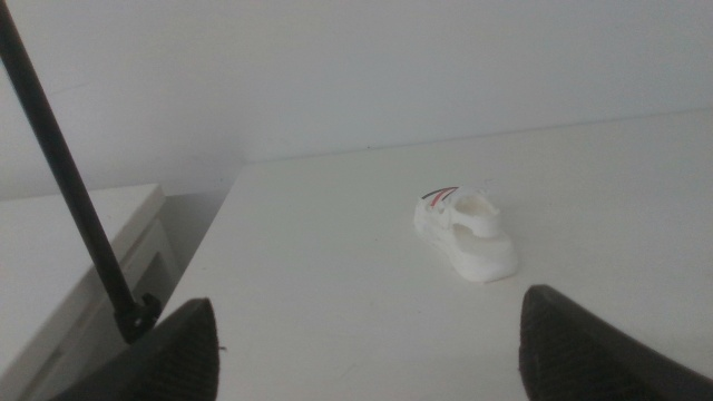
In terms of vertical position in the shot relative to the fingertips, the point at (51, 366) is further down.
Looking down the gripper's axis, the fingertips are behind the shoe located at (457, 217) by 9.8 inches.
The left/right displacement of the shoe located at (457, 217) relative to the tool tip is 2.8 inches to the right.
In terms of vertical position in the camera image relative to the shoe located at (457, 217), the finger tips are further down.
